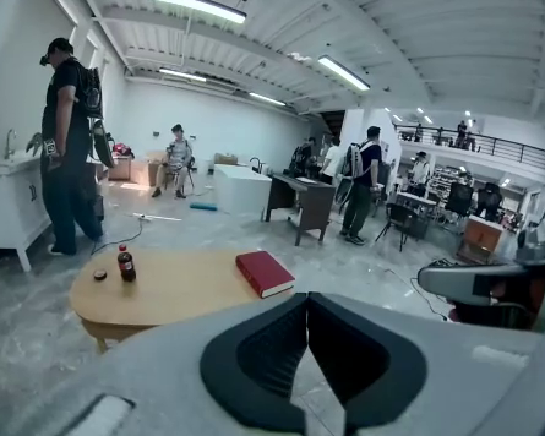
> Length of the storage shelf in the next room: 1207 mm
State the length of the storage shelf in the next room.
1207 mm
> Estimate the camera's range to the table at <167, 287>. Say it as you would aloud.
Seventy-five centimetres.
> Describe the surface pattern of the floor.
Grey, marble-like veining
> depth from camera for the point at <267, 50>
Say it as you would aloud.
Two hundred sixty-nine centimetres.
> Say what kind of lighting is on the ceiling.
Long, bright white tube-like lights
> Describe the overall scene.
A large, bright indoor workspace has a glossy floor, scattered desks and chairs, and an upper level with a railing. Several people are standing or sitting around the room, some wearing backpacks. In the foreground, a dark gripper faces a light wooden table holding a small bottle and a red book.
